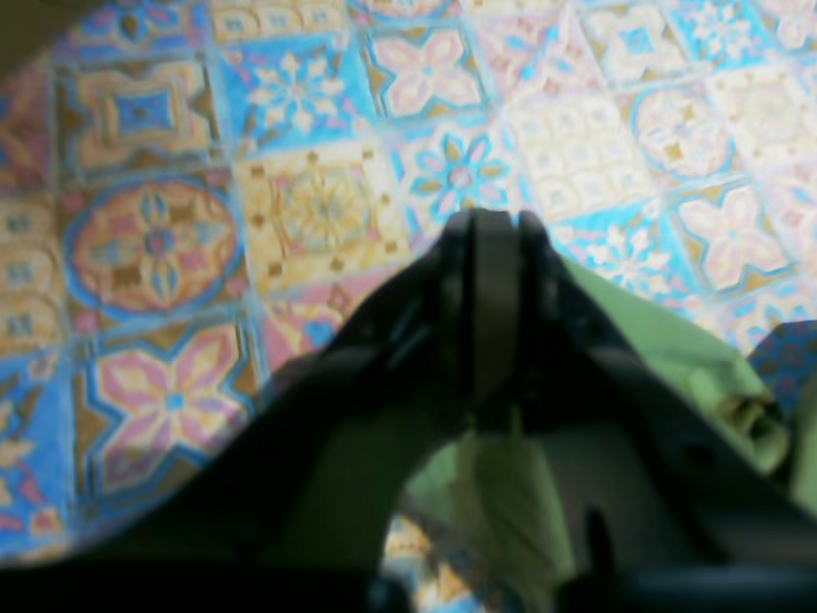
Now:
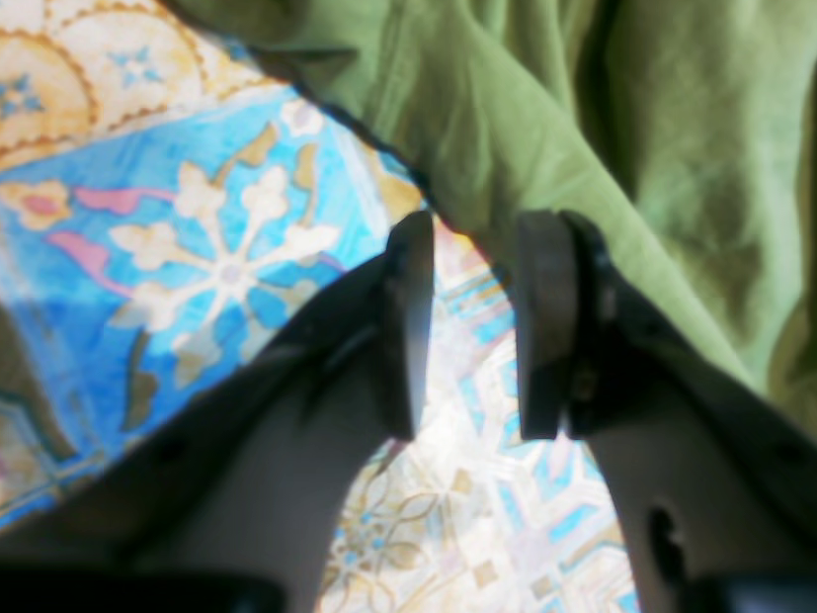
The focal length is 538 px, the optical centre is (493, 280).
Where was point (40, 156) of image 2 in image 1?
out of view
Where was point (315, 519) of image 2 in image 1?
on the gripper
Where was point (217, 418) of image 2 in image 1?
on the gripper
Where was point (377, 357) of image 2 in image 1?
on the gripper
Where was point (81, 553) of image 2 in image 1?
on the gripper
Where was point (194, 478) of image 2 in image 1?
on the gripper
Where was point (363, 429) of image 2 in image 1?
on the gripper
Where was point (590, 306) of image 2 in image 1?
on the gripper
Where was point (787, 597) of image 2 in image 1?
on the gripper
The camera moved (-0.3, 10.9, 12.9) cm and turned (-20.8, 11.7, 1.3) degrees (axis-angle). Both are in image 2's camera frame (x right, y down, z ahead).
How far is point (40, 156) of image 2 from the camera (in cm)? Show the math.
Match in image 1: out of view, so can't triangulate
Depth ≈ 13.6 cm
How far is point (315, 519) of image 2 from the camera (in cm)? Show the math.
Match in image 1: it moves with the camera, so can't triangulate
Depth ≈ 8.1 cm
